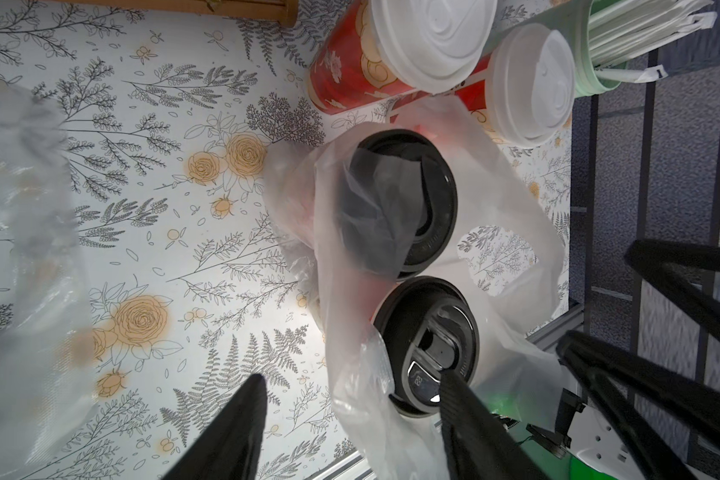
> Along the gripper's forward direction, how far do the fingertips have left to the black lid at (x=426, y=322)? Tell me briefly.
7.0 cm.
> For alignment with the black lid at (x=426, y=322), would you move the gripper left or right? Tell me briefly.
Right!
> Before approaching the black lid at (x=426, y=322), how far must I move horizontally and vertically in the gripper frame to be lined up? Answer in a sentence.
You'd move 4.7 cm right and 4.3 cm down.
